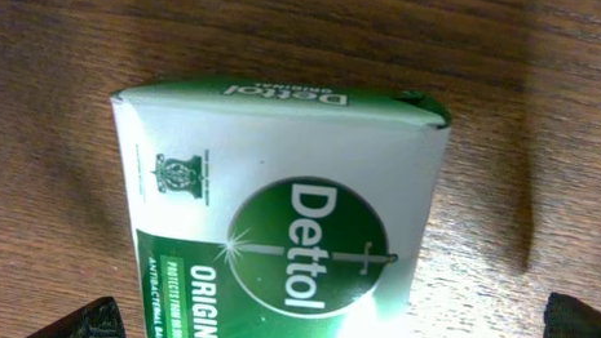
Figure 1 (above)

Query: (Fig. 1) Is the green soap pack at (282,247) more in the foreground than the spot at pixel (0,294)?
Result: yes
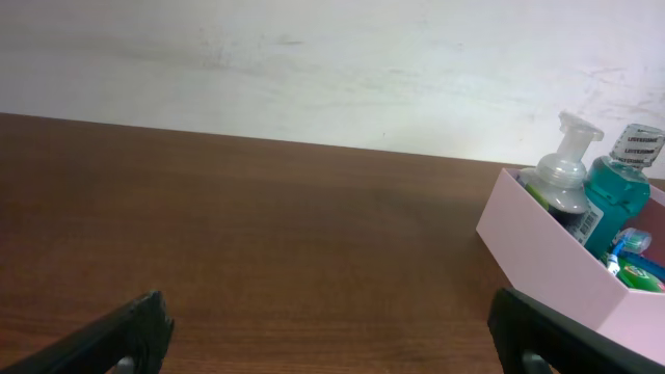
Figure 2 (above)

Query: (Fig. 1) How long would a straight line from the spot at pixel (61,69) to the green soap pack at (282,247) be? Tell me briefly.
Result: 6.5 centimeters or so.
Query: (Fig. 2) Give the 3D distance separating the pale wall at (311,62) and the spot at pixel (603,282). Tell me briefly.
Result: Roughly 48.2 centimeters in a straight line.
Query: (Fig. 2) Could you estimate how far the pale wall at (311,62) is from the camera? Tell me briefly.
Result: Somewhere near 56.2 centimeters.
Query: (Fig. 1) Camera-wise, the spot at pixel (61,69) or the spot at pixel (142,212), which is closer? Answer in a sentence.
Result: The closer one is the spot at pixel (142,212).
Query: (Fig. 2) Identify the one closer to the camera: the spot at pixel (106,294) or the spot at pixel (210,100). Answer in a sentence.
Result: Pretty sure it's the spot at pixel (106,294).
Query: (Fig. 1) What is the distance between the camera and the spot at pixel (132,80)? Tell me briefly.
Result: Roughly 9.5 centimeters from the viewpoint.
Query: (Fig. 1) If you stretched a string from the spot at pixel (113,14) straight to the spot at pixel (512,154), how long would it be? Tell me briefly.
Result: 9.2 centimeters
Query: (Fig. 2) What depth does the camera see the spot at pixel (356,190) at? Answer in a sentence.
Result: The camera is 49.8 centimeters from the spot at pixel (356,190).
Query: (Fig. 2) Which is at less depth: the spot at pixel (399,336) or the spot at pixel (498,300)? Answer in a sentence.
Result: That would be the spot at pixel (498,300).
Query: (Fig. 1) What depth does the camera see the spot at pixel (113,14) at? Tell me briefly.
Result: Somewhere near 9.0 centimeters.
